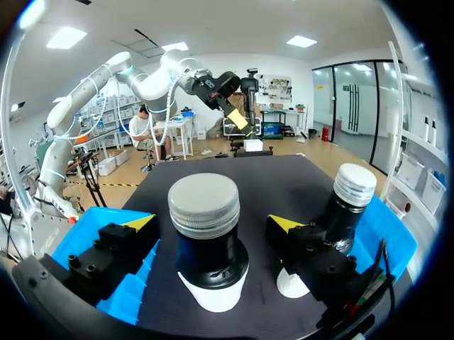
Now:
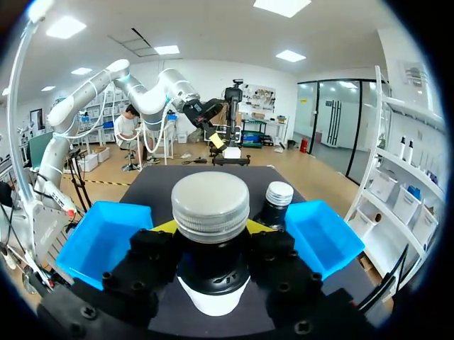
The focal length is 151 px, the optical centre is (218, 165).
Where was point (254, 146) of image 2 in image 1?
[275, 137]
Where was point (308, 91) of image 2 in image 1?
[324, 77]
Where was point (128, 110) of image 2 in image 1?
[141, 110]
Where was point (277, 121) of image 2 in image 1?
[296, 110]
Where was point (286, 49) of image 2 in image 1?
[296, 35]
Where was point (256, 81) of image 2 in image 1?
[270, 71]
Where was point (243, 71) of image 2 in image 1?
[256, 61]
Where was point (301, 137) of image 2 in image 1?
[322, 125]
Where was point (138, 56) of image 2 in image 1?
[146, 57]
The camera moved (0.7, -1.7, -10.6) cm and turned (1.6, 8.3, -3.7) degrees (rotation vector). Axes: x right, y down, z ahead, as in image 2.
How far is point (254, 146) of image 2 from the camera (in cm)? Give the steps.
Match in image 1: (275, 137)
Lens distortion: small
Without the rotation = (275, 137) rotated by (-1.6, -8.3, 3.7) degrees = (252, 145)
Disparity in x = 252 - 254 = -2 px, too small to triangulate
Depth ≈ 403.9 cm
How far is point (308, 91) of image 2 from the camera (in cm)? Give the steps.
Match in image 1: (324, 77)
Lens distortion: too large to triangulate
Depth ≈ 359.7 cm
